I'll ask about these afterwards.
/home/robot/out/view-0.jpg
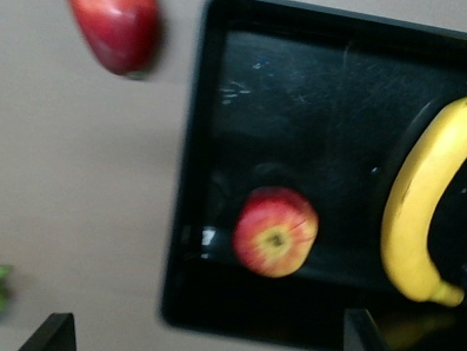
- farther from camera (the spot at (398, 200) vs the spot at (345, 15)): the spot at (398, 200)
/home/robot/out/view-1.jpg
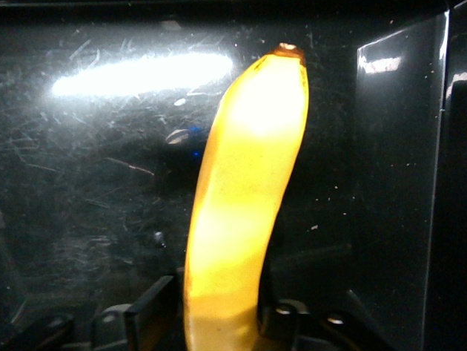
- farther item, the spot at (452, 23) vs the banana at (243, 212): the spot at (452, 23)
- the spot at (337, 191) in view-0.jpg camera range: 0.41m
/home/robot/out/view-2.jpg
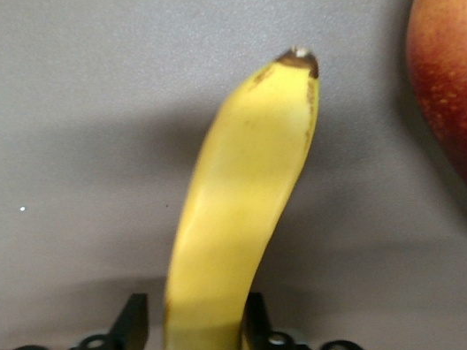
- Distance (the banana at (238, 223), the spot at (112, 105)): 0.07m
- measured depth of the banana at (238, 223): 0.12m
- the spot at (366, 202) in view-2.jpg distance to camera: 0.15m
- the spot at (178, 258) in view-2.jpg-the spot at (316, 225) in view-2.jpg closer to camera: the spot at (178, 258) in view-2.jpg
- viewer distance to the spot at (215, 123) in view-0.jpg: 0.40m
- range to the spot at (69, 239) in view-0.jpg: 0.44m
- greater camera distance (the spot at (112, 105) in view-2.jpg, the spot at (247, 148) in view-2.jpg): the spot at (112, 105) in view-2.jpg
